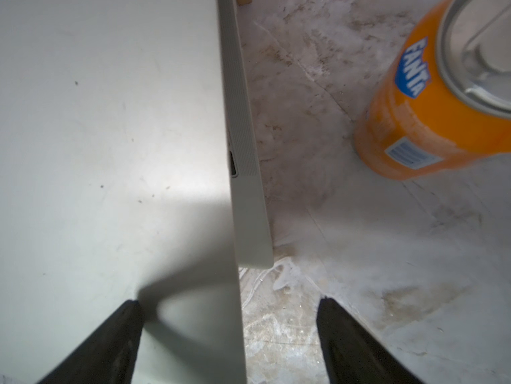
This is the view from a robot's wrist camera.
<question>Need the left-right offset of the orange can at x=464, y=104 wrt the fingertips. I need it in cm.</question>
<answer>7.9 right</answer>
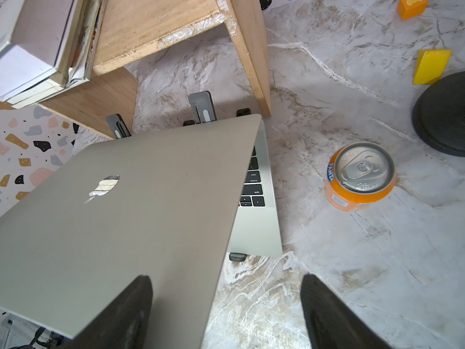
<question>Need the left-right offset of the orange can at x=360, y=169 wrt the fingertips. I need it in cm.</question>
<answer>14.0 right</answer>
